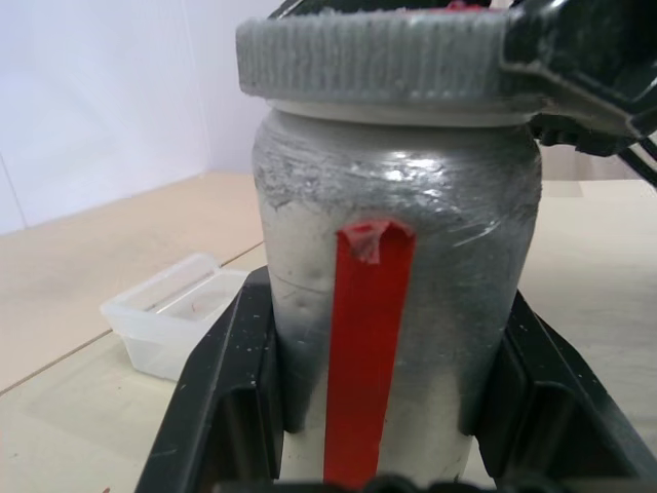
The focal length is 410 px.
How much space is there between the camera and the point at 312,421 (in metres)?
0.070

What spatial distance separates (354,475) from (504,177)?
5.5 cm

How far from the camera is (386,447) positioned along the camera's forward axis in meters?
0.068

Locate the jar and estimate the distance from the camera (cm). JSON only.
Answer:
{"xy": [395, 308], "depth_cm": 5.6}

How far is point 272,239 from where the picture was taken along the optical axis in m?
0.062

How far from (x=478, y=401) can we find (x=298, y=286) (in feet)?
0.125

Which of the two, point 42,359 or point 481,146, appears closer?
point 481,146

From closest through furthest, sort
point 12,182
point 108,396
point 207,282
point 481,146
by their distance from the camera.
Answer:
point 481,146 → point 108,396 → point 207,282 → point 12,182

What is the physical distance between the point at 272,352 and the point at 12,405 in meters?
0.242

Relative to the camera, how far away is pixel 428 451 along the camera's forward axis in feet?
0.230

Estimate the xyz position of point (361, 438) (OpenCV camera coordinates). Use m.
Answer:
(0.005, 0.031, 0.066)

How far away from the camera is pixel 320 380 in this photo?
0.065 metres

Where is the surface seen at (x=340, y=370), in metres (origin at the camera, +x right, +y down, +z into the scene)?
(0.002, 0.018, 0.060)

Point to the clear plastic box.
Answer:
[169, 312]

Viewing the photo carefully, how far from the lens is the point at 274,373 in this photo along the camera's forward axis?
6.7 cm

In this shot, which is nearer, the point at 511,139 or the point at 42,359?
the point at 511,139

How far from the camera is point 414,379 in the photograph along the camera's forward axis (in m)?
0.061

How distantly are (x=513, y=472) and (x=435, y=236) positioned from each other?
0.142 ft

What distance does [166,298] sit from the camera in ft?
0.962
